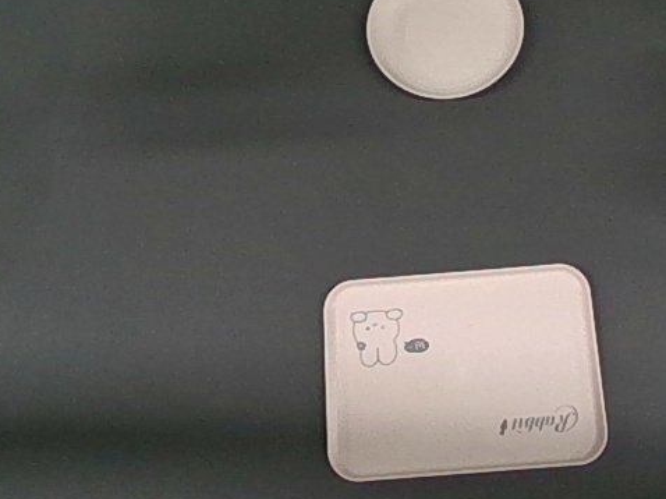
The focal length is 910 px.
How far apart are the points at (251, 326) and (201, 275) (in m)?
0.09
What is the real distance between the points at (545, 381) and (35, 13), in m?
0.80
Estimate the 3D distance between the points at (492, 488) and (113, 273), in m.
0.50
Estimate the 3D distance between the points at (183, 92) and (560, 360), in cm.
56.9
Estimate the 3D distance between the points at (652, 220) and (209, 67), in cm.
58.3
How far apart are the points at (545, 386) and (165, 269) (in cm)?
46.1
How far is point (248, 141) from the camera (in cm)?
112.5
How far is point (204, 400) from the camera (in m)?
1.02
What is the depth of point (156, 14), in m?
1.19
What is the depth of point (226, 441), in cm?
100.3
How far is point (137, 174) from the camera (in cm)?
111.1
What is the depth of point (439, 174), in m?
1.10
